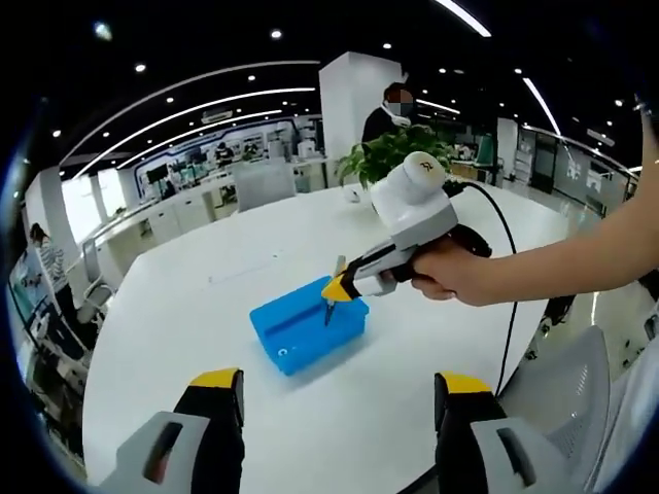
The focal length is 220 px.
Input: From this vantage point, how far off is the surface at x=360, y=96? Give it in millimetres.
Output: 2171 millimetres
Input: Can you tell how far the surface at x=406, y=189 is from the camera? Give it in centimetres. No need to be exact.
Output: 17 centimetres
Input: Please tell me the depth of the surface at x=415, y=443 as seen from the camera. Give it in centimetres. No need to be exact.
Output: 19 centimetres
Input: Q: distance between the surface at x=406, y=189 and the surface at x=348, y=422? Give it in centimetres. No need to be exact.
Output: 28 centimetres
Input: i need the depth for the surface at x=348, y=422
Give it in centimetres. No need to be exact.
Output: 23 centimetres
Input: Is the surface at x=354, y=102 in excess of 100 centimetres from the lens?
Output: Yes
